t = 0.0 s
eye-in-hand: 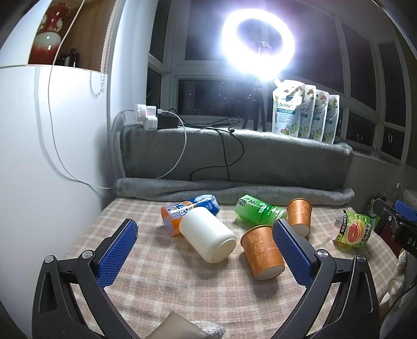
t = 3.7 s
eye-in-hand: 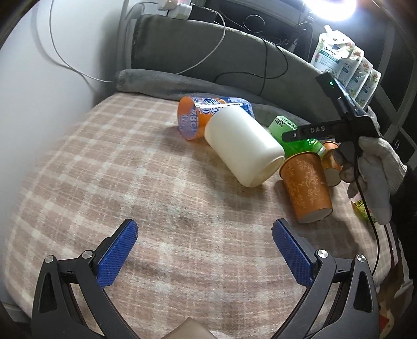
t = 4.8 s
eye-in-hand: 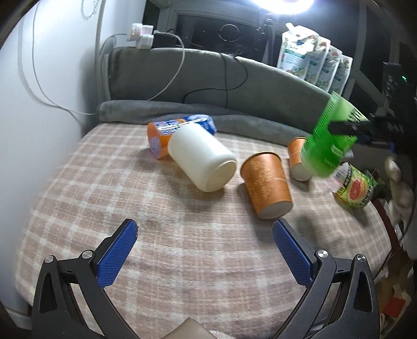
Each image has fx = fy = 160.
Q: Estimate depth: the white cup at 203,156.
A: approximately 0.210 metres
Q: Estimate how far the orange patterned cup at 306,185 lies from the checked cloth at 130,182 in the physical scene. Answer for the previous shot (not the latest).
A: approximately 0.212 metres
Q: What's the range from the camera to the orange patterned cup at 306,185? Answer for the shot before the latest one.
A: approximately 0.175 metres
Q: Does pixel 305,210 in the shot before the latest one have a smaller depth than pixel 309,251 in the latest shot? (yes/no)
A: no
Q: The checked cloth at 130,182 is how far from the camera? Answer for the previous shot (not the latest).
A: approximately 0.166 metres
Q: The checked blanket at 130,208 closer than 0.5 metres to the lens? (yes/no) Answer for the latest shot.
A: yes
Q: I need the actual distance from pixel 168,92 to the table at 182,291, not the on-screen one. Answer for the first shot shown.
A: approximately 1.181 metres
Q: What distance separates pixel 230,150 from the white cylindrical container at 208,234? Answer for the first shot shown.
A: approximately 0.261 metres
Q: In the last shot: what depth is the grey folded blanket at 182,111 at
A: approximately 0.380 metres
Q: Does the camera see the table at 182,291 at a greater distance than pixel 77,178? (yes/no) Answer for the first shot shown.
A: no
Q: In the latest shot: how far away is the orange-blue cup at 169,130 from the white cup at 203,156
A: approximately 0.085 metres
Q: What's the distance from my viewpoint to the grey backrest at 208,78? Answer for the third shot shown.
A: approximately 0.350 metres
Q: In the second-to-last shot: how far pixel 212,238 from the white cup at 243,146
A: approximately 0.105 metres
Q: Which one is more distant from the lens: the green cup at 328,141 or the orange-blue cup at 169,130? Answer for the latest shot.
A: the orange-blue cup
